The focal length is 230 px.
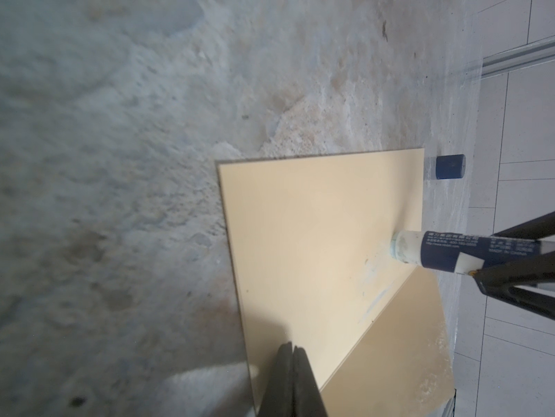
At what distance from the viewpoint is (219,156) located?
0.239 ft

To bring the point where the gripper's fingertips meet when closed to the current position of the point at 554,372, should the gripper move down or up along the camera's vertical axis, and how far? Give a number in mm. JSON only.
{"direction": "down", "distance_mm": 244}

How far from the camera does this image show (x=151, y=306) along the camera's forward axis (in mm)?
60

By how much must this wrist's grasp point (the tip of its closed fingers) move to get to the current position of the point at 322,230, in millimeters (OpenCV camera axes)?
(18, -46, 19)

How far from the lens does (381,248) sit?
0.16m

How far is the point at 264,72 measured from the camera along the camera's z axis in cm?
8.4

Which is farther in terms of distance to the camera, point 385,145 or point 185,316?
point 385,145

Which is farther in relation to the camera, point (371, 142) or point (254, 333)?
point (371, 142)

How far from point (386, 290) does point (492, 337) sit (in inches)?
21.72

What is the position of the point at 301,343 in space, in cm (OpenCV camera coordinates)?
(1.1, 5.8, 10.3)

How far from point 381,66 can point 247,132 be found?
0.400ft

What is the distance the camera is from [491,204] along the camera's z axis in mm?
524

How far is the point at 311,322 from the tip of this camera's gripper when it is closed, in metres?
0.02

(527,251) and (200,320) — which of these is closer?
(200,320)

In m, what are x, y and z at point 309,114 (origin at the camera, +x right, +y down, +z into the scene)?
(0.014, -0.038, 0.102)

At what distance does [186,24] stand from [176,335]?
7.9cm

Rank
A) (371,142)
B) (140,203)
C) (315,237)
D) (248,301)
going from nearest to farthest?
(140,203)
(248,301)
(315,237)
(371,142)

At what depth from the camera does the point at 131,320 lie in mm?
58

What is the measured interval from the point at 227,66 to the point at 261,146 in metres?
0.02

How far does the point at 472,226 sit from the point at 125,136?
703mm

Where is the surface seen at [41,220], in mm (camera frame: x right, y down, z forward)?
(-46, 2, 47)

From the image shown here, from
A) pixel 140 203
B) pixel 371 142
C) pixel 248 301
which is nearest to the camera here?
pixel 140 203

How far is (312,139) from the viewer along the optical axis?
10.4cm

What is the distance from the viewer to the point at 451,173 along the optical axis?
25.9cm

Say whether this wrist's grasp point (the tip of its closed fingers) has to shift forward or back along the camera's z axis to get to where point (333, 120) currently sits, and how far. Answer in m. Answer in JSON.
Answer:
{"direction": "forward", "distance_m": 0.024}

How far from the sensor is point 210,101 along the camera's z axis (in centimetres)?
7.1

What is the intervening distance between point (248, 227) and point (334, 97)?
77 millimetres
